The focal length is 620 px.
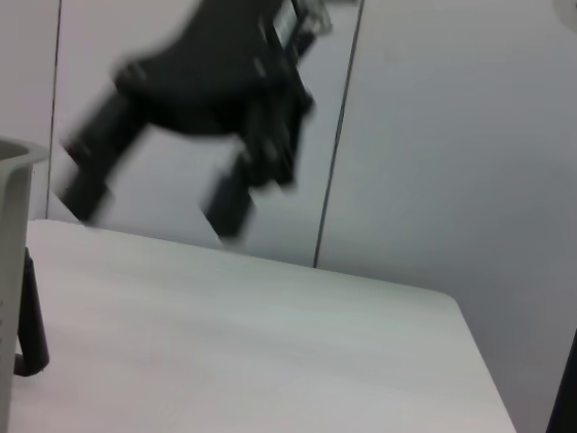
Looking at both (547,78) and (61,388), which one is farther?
(547,78)

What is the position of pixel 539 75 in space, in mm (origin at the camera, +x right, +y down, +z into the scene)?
(313, -177, 799)

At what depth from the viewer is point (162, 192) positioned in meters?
0.87

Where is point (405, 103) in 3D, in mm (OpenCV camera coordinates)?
(151, -147, 819)

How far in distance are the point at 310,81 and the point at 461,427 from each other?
48.5cm

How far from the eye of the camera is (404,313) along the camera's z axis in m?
0.73

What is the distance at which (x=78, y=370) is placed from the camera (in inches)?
19.04

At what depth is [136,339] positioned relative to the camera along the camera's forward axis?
551mm

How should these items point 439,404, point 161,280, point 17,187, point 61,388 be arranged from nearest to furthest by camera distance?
point 17,187, point 61,388, point 439,404, point 161,280

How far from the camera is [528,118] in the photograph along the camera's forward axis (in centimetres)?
81.0

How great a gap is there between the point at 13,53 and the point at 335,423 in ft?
2.19

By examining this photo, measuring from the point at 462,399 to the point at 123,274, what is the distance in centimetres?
38.3

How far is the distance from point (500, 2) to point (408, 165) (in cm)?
22.6

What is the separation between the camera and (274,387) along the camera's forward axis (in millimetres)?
508

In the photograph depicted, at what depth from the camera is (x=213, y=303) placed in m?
0.66

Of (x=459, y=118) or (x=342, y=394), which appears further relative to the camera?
(x=459, y=118)

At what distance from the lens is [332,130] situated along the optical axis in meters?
0.83

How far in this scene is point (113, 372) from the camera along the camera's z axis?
0.49 metres

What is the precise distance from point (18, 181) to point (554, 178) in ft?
2.32

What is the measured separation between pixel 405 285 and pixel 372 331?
0.19m

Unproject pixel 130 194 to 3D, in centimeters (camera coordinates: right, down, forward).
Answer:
(-22.1, -3.1, 87.5)

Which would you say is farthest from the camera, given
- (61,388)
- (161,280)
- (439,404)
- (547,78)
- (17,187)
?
(547,78)

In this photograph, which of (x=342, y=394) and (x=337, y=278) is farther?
(x=337, y=278)
